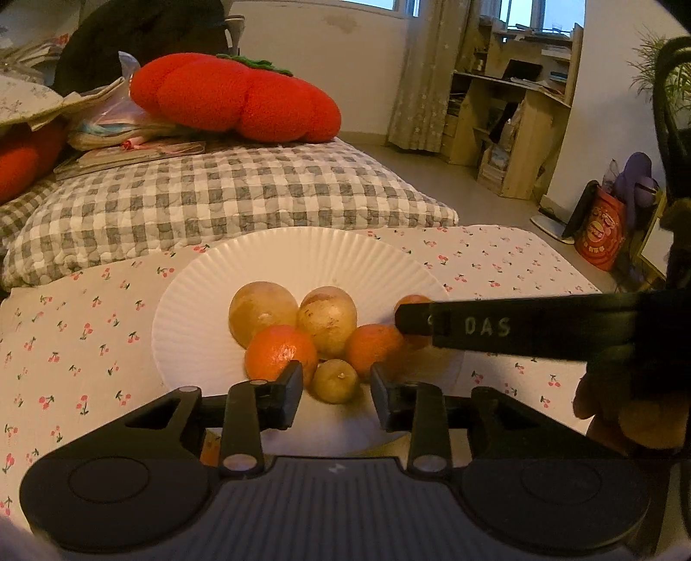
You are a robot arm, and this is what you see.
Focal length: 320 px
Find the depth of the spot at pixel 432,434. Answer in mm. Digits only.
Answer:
71
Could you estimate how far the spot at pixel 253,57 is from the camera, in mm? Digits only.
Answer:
1596
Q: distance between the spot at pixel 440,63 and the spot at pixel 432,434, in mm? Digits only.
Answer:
2335
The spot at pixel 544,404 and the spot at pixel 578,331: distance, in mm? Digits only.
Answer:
198
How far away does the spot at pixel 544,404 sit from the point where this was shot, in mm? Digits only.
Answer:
212
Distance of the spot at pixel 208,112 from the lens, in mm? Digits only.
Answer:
342
